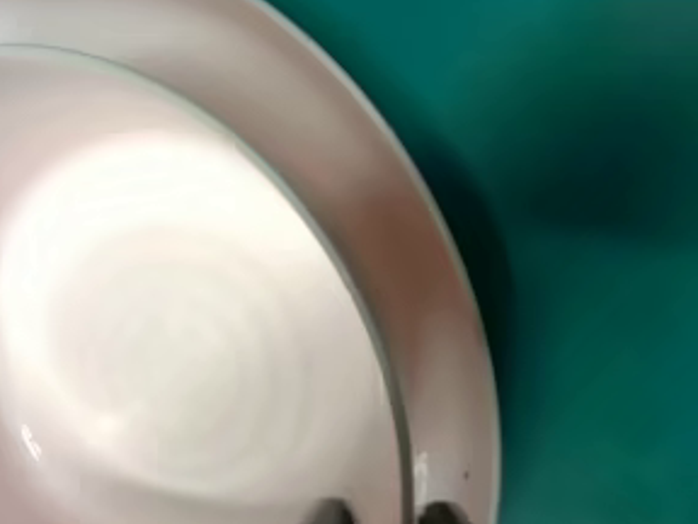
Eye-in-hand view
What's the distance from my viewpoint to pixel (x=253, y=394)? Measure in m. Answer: 0.153 meters.
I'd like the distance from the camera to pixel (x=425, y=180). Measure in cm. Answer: 14.7 centimeters.
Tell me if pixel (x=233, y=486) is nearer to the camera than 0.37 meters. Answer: Yep.
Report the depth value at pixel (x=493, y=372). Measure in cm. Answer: 14.9 centimeters.
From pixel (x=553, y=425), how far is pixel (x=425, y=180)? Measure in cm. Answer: 5.2 centimeters.
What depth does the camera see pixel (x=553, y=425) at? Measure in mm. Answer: 147 millimeters.
